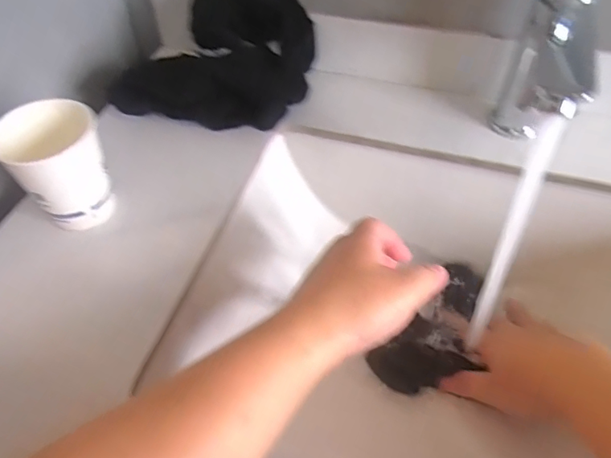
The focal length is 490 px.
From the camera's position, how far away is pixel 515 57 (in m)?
0.44

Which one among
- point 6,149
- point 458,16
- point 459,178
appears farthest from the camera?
point 458,16

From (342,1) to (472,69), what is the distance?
28.9 cm

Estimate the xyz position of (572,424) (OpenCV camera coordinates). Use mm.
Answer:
(186, 137, 346)

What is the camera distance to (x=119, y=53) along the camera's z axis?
0.56 meters

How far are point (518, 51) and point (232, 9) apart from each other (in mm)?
273

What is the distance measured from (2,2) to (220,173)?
0.23 metres

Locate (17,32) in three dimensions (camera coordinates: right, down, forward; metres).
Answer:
(-0.262, -0.179, 0.435)

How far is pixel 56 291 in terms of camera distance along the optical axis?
0.39 metres

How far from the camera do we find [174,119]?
47.6 cm

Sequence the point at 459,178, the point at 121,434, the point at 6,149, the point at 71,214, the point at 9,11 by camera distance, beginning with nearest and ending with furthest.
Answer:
the point at 121,434 → the point at 6,149 → the point at 71,214 → the point at 9,11 → the point at 459,178

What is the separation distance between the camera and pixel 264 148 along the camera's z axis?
1.541 feet

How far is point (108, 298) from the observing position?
416 millimetres

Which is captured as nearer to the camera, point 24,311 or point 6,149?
point 6,149

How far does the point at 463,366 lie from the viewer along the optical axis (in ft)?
1.46

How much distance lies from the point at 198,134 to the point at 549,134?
11.89 inches

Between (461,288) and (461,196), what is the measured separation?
9.8 centimetres

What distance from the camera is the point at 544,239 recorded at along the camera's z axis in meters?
0.54

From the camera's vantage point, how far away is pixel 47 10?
1.495 feet

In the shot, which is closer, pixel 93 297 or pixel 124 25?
pixel 93 297

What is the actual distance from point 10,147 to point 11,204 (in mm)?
93

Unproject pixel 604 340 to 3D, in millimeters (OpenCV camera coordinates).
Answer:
(306, 114, 510)

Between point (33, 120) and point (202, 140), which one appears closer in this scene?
point (33, 120)
